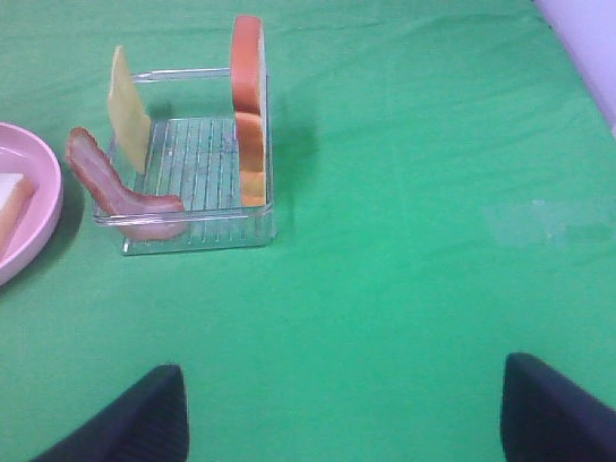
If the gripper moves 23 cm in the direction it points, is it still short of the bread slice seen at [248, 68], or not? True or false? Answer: True
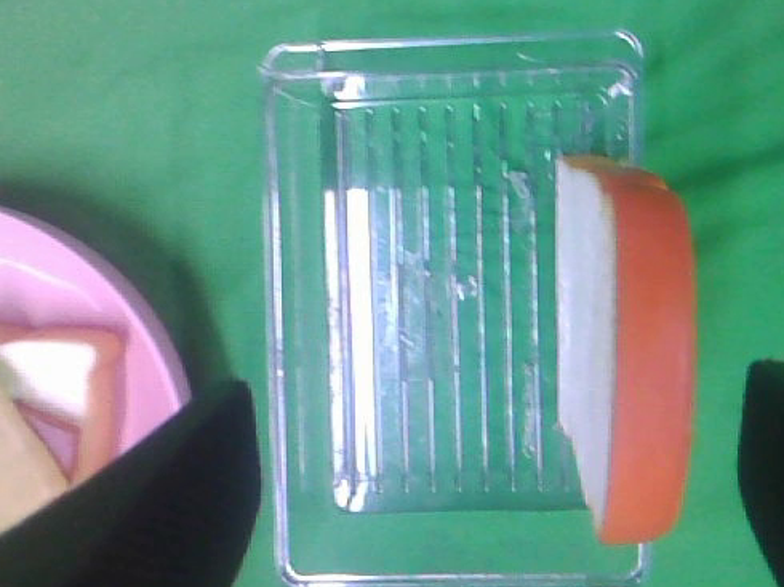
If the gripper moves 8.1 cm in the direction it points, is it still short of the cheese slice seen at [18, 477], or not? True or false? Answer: True
